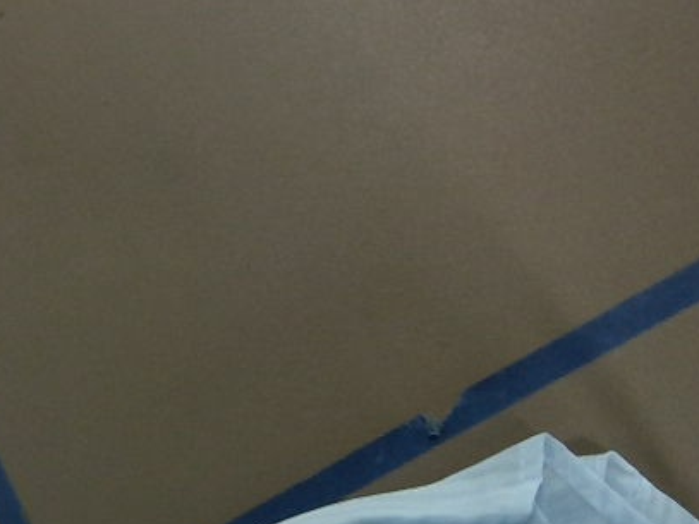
For this image, determine the depth of the point at column 289, row 140. (Unit: millimetres) Roughly is fine. Number only.
240
Does the point at column 591, row 227 lie beyond 100 millimeters of the camera?
Yes
How far is the point at column 591, row 227 away from the point at column 541, row 134? (Unit: millimetres) Roughly is fine. Number only.
30
